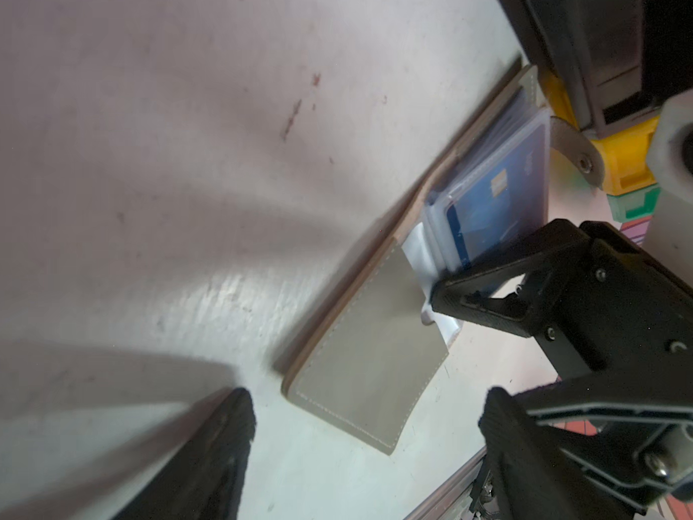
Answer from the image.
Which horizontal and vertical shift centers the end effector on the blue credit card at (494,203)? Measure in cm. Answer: Right by 5.8 centimetres; up by 2.5 centimetres.
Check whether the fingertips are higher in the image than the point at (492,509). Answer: Yes.
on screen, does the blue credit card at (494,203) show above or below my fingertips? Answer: Above.
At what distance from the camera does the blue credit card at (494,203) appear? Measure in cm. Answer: 15.2 centimetres.
